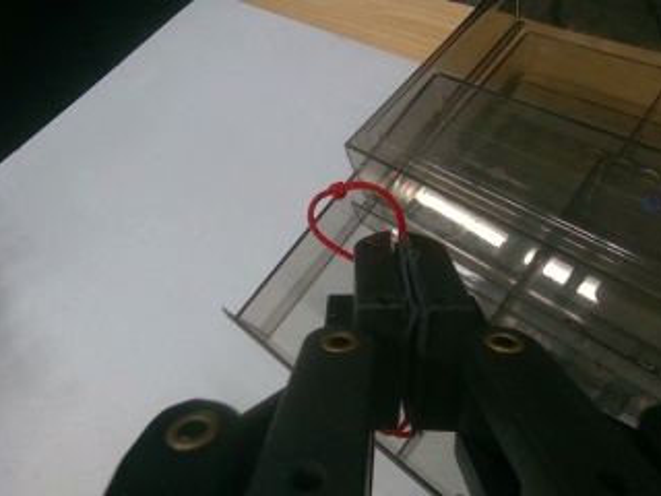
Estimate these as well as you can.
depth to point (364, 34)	38.8 cm.
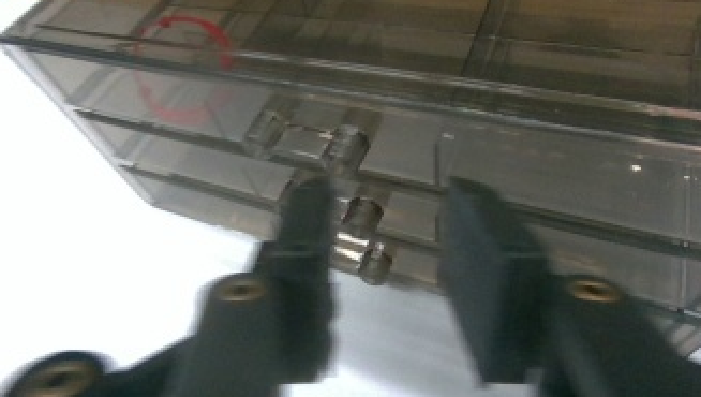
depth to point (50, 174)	26.5 cm.
